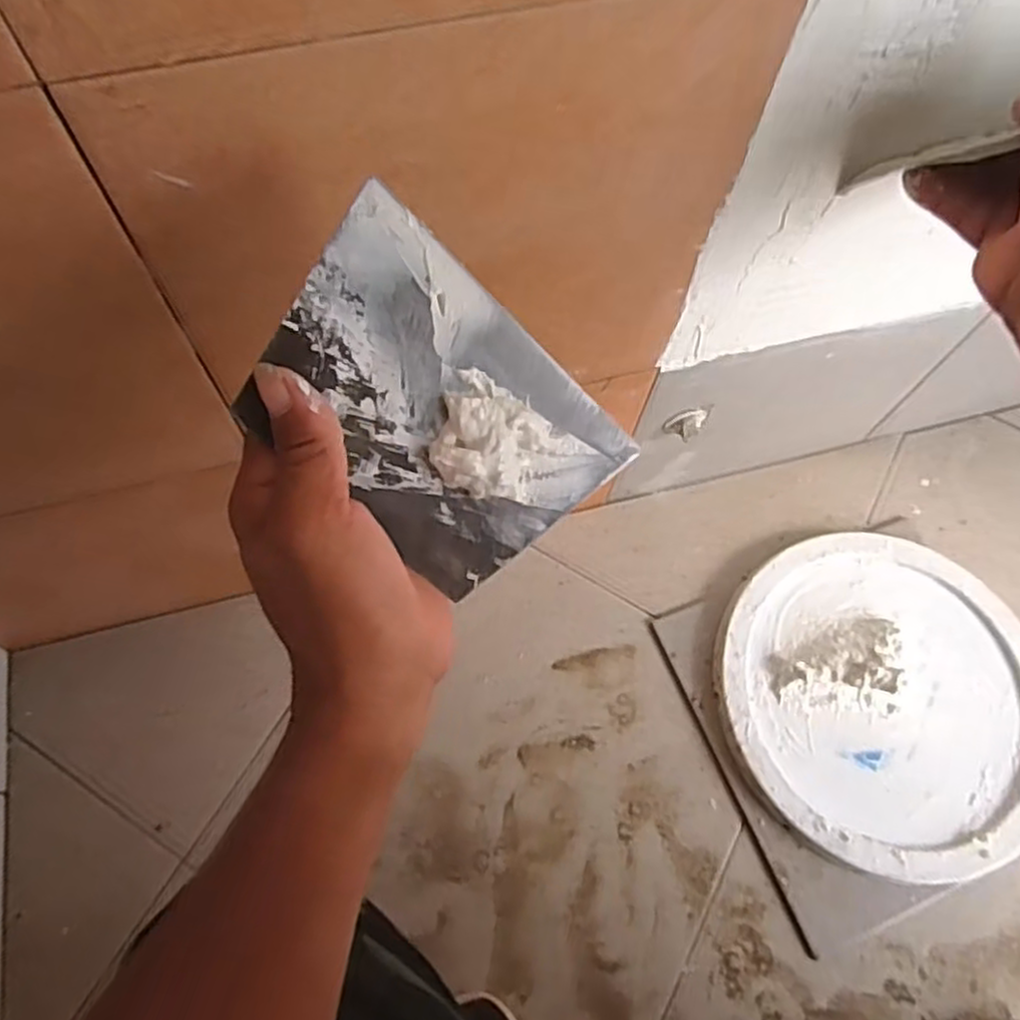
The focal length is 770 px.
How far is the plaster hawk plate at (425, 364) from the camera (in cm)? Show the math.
Edges: (323, 247), (577, 508)
True size ≈ 13.6 cm
Size in the image = √((577 − 323)² + (508 − 247)²) = 364 px
Depth = focal length × true size / size in the image = 770 × 13.6 / 364 = 28.8 cm
